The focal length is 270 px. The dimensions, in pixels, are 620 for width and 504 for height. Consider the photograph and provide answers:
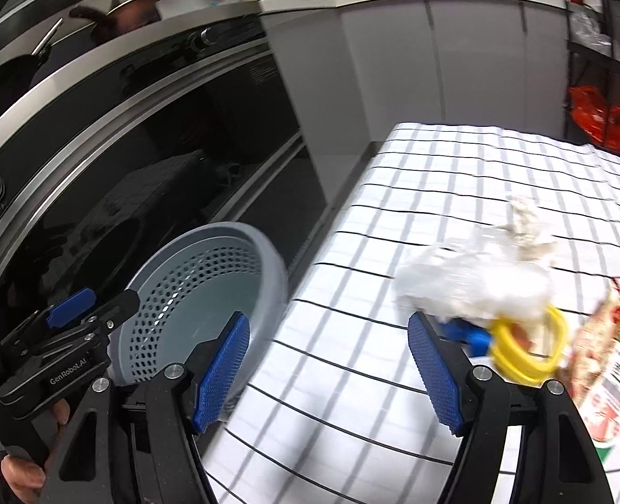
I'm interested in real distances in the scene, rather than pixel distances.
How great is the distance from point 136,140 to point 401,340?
46.6 cm

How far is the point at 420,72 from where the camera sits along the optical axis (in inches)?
32.47

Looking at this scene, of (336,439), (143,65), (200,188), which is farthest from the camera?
(200,188)

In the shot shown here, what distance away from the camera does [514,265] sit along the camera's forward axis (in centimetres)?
14.2

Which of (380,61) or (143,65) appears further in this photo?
(380,61)

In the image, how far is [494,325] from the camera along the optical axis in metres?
0.152

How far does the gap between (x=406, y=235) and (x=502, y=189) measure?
0.151 meters

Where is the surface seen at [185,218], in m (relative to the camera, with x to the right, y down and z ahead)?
(-0.235, -0.064, 0.475)

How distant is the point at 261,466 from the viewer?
0.160 metres

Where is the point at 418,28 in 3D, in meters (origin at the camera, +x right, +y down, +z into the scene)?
(0.376, -0.816, 0.683)

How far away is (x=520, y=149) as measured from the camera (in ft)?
1.030

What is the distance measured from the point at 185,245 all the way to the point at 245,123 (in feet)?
1.075

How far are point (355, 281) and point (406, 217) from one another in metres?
0.102

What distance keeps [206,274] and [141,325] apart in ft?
0.446

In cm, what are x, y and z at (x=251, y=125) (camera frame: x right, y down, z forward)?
(-13.7, -28.8, 57.1)

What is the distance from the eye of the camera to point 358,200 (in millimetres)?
338

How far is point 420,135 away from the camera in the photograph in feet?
1.357

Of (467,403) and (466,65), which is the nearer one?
(467,403)

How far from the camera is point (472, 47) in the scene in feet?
2.092

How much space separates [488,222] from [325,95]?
74.9 centimetres

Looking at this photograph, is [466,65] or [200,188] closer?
[200,188]

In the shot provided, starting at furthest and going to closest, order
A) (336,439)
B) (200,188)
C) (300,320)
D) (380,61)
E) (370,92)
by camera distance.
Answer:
1. (370,92)
2. (380,61)
3. (200,188)
4. (300,320)
5. (336,439)

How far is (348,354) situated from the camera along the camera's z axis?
208mm
